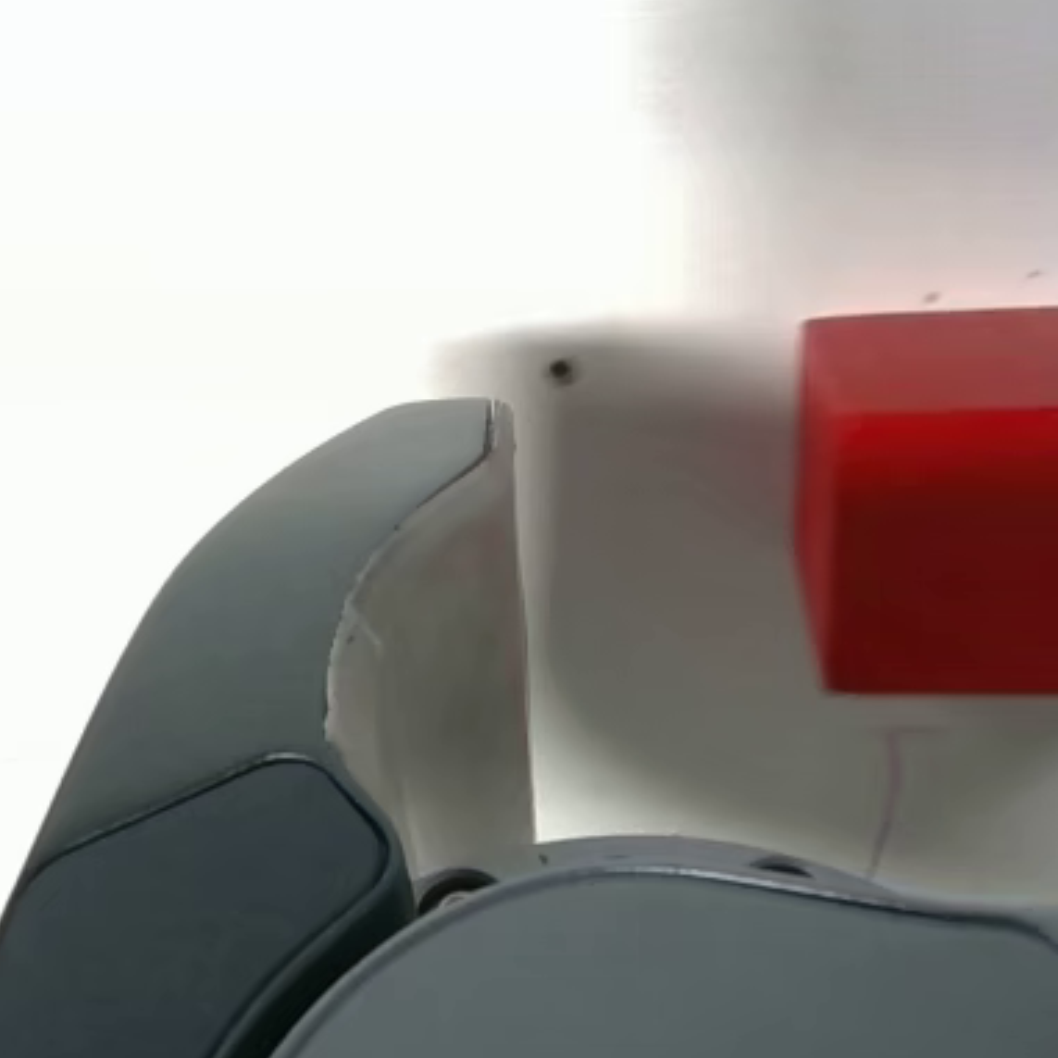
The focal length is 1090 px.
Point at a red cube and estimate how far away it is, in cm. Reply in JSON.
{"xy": [989, 498], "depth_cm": 12.9}
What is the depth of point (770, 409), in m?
0.17
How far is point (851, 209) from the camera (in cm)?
15.5
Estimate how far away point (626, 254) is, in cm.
16.2
